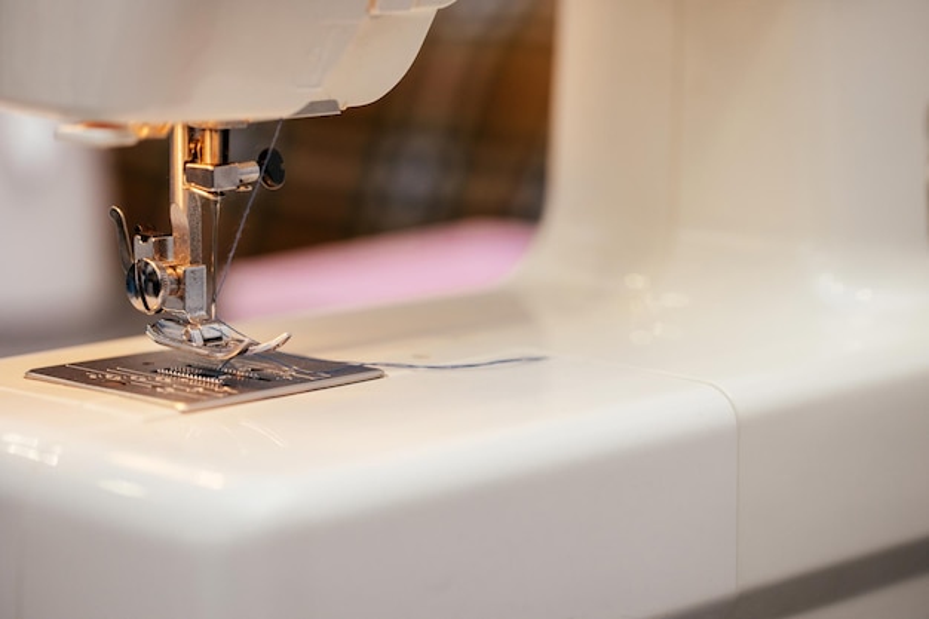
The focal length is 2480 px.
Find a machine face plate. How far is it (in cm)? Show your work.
Pixel: (204, 377)
Opposite edges: (28, 377), (382, 374)
Size in pixels = √((382 - 28)² + (377 - 374)²) = 354 px
Physical size ≈ 8.3 cm
Distance = focal length · physical size / size in pixels = 2480 · 8.3 / 354 = 58.1 cm
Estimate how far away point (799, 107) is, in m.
0.70
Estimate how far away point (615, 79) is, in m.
0.74
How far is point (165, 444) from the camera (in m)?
0.53
